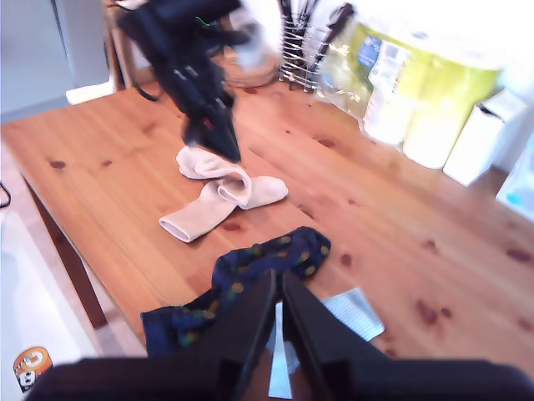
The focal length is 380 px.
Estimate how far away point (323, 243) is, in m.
0.568
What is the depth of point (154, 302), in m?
0.497
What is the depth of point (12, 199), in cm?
162.6
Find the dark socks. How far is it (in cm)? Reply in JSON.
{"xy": [251, 271], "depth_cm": 49.8}
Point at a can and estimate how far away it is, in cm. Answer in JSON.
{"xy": [29, 368], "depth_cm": 40.7}
